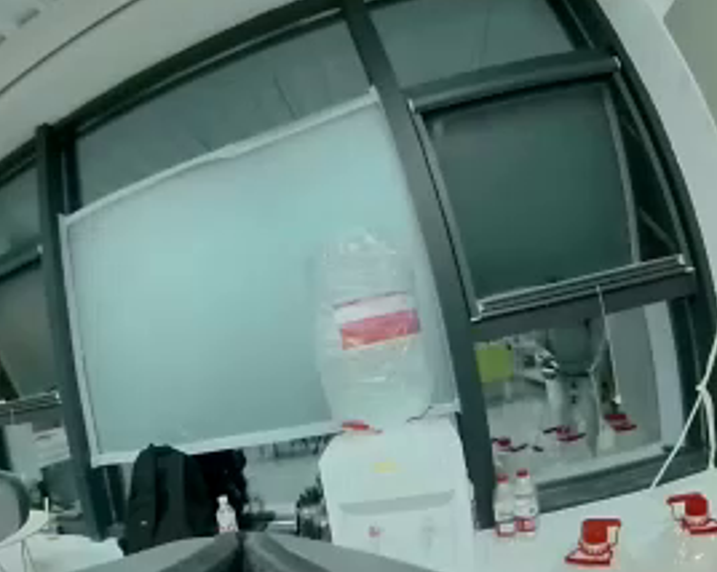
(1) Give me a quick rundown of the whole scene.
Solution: A wide, tilted indoor view shows a large clear water jug on a white dispenser in front of dark-framed windows and a pale panel. A black backpack sits to the left, and small bottles and containers with red caps stand to the right. Dark gripper parts show at the bottom edge.
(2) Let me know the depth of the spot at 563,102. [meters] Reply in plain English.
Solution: The depth of the spot at 563,102 is 1.66 meters.
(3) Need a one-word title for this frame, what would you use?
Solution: Hydration
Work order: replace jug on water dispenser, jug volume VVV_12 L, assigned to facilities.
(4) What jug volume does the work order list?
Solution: The work order lists a jug volume of VVV_12 L.
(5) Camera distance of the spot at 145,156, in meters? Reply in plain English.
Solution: The spot at 145,156 has a depth from the camera of 1.89 meters.
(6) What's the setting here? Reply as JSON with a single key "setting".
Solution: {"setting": "indoor room beside dark-framed windows"}
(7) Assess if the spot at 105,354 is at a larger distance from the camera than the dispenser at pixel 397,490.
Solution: yes
